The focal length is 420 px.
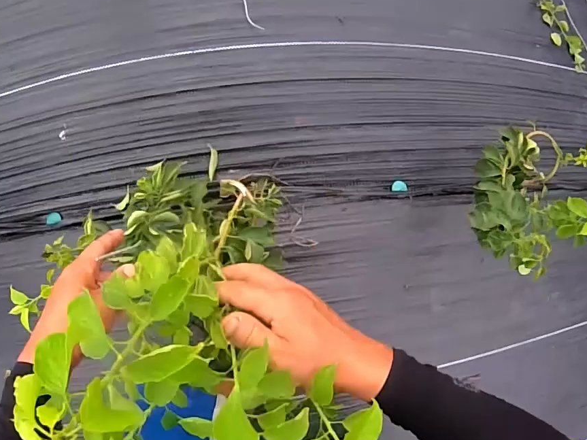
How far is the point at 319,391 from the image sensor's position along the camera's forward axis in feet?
0.909

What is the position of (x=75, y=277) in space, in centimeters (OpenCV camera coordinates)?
(-18.5, 4.5, 31.9)

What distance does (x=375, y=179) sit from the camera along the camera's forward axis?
0.720 meters

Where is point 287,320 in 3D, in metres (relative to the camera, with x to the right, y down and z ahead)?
(-0.005, 0.076, 0.308)

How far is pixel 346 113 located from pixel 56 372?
25.31 inches

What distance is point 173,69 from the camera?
0.651m

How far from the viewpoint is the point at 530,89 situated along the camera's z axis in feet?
2.513

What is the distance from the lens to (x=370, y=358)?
30.3 centimetres

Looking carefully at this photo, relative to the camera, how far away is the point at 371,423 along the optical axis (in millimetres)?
243

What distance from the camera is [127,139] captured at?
63.0 centimetres

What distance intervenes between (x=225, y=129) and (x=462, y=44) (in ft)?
1.735

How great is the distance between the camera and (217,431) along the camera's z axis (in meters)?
0.191

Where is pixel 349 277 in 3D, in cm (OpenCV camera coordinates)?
(9.3, 9.6, 69.4)

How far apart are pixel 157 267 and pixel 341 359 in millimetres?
150

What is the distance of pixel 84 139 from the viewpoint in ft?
2.024
